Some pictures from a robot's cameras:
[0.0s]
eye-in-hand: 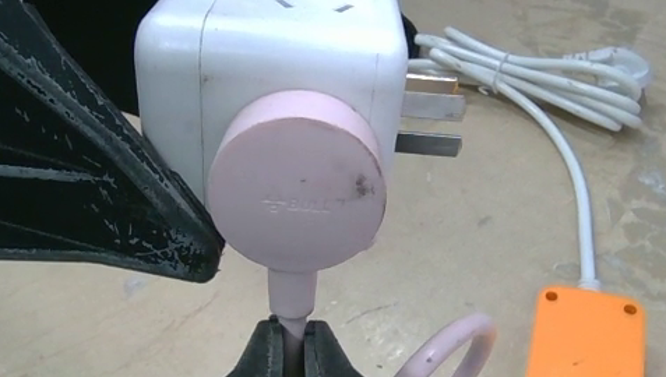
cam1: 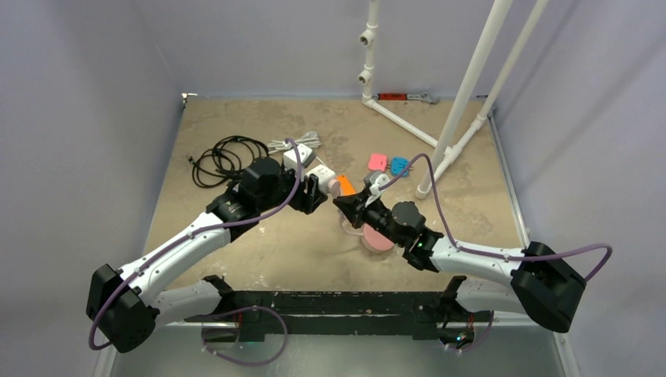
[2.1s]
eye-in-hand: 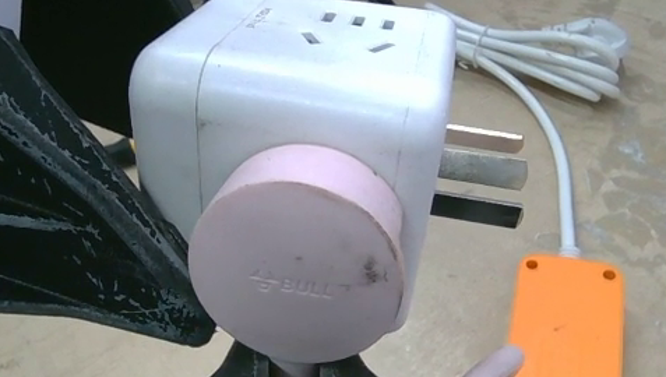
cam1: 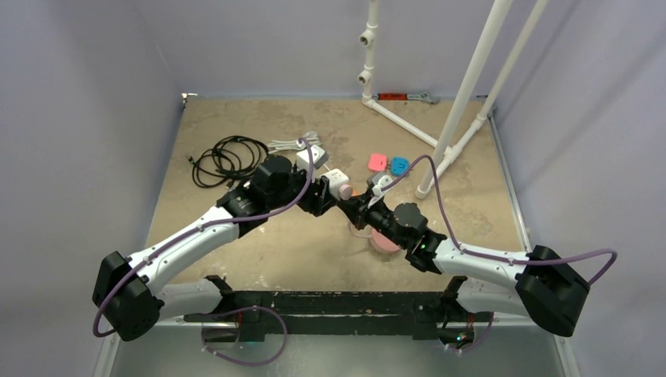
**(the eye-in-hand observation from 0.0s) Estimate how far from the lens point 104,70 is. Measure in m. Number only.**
0.187

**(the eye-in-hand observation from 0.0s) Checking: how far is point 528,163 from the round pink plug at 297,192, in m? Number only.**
0.332

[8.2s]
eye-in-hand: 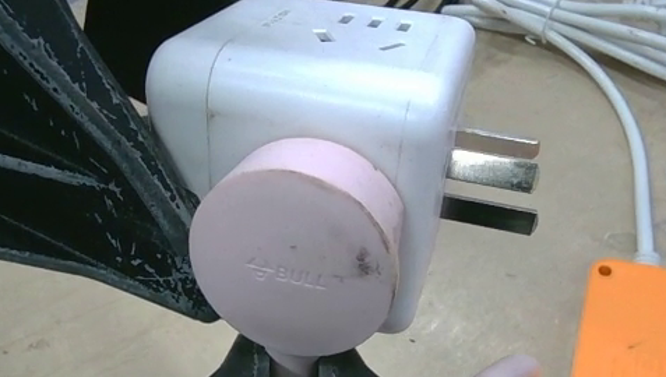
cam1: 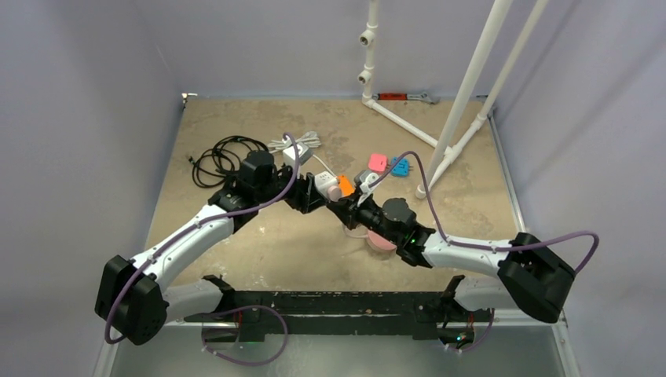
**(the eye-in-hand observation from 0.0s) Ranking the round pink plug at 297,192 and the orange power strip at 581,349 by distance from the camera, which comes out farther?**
orange power strip

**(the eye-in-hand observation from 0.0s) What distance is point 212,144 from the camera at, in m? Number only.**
0.128

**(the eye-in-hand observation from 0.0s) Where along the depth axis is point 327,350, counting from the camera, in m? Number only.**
0.114

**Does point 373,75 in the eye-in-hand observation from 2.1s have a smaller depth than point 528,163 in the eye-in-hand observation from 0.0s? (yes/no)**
yes

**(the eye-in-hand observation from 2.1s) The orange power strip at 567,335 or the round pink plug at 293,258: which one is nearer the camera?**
round pink plug

